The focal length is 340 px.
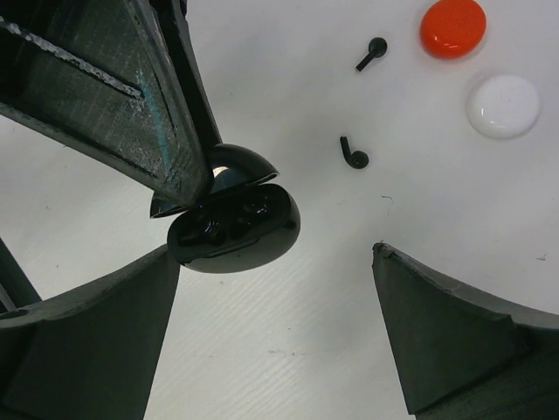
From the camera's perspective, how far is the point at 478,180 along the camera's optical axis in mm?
272

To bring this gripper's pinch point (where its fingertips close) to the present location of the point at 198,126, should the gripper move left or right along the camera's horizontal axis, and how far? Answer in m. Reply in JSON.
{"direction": "left", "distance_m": 0.027}

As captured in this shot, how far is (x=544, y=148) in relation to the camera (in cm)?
26.6

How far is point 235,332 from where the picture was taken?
0.965ft

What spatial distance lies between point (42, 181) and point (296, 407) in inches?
12.67

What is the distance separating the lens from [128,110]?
10.5cm

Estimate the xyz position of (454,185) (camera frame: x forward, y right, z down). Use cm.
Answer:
(27.5, 14.2, -2.1)

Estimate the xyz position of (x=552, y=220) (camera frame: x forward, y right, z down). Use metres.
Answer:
(0.261, 0.211, 0.008)

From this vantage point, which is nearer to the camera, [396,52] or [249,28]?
[396,52]

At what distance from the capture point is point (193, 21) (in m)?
0.325

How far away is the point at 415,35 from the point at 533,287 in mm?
226

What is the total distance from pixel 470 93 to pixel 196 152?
0.866ft

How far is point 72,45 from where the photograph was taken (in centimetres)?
10.5

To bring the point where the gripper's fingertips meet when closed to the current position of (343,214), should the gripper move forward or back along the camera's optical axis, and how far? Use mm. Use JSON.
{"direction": "forward", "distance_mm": 138}

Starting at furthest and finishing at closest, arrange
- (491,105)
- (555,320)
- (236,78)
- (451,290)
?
(236,78)
(491,105)
(451,290)
(555,320)

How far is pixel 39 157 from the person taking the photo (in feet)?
1.119

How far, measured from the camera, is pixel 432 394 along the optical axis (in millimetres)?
93

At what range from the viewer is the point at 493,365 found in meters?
0.067

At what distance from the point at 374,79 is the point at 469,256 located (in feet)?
0.547

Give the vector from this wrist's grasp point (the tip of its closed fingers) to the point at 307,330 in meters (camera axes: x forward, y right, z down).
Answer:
(0.135, 0.025, 0.083)

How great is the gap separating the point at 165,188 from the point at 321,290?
206 mm

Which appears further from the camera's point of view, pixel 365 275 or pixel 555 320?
pixel 365 275

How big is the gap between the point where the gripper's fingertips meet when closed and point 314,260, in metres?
0.144

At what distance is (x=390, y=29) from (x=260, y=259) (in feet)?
0.861

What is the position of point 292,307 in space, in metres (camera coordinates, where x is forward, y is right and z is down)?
(0.288, 0.011, 0.081)

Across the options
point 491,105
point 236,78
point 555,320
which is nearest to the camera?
point 555,320

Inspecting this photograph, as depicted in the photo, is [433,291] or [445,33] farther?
[445,33]
